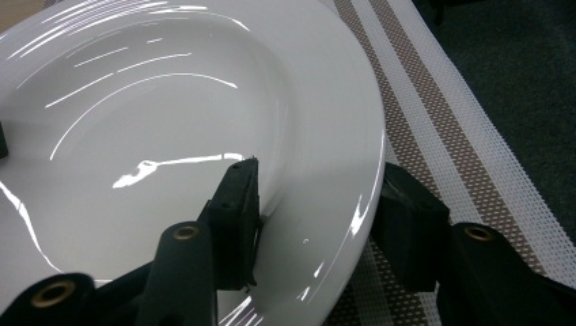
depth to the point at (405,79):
163 millimeters
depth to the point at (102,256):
118 millimeters
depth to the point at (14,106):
156 millimeters
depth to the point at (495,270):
56 millimeters
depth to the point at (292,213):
82 millimeters
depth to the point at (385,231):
79 millimeters
